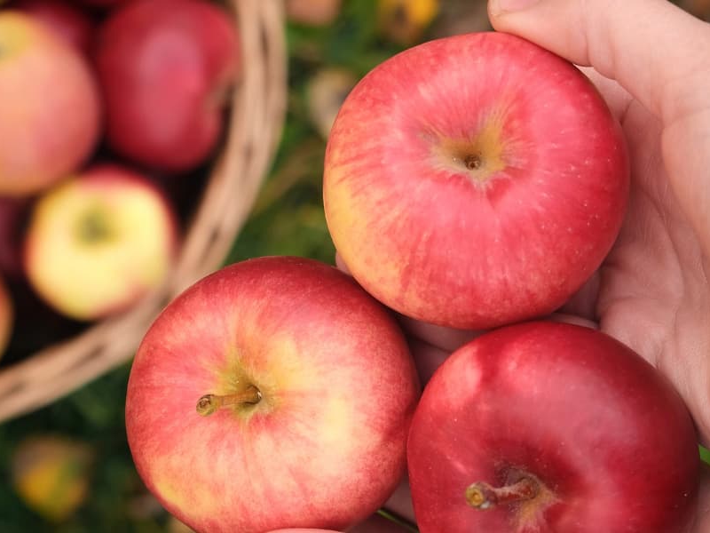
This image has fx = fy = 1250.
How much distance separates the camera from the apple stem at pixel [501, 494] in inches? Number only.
11.9

